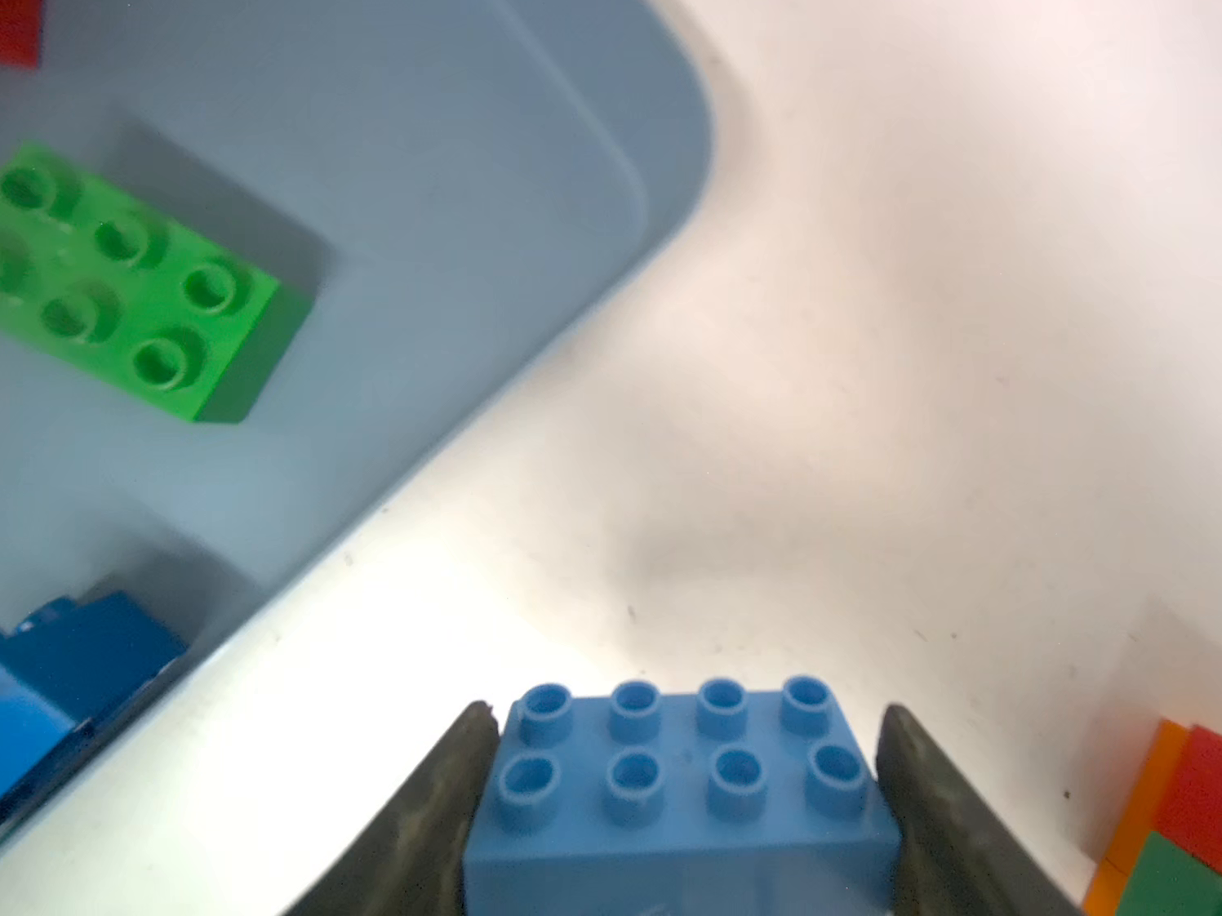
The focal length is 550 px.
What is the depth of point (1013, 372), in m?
0.18
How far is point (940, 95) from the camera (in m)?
0.17
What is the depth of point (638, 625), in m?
0.15
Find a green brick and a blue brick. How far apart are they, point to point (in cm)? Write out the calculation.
Green brick: pixel (80, 271), depth ≈ 10.8 cm
Blue brick: pixel (656, 805), depth ≈ 7.1 cm
Gap in the image plane ≈ 13.7 cm
Depth gap = 10.8 - 7.1 = 3.7 cm
Straight-line distance = sqrt(gap in the image plane^2 + depth gap^2) = sqrt(13.7^2 + 3.7^2) = 14.2 cm
